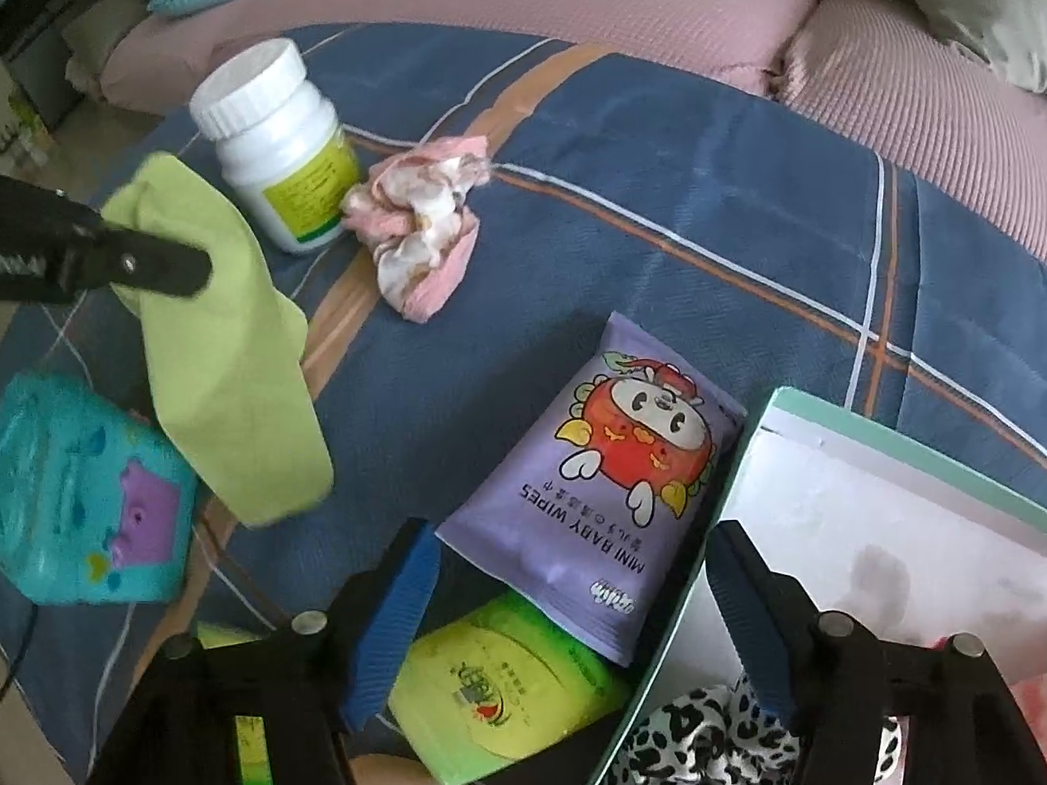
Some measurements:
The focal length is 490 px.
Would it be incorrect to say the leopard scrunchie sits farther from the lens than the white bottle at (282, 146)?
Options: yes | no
yes

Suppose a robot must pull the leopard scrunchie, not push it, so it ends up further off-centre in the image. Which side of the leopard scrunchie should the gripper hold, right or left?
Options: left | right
right

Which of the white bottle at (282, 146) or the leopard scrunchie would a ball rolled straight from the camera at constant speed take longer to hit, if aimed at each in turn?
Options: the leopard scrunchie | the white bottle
the white bottle

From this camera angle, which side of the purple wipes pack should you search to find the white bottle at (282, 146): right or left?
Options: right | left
left

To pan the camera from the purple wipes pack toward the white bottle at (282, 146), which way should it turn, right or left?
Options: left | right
left

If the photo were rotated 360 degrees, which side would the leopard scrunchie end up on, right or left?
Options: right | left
right

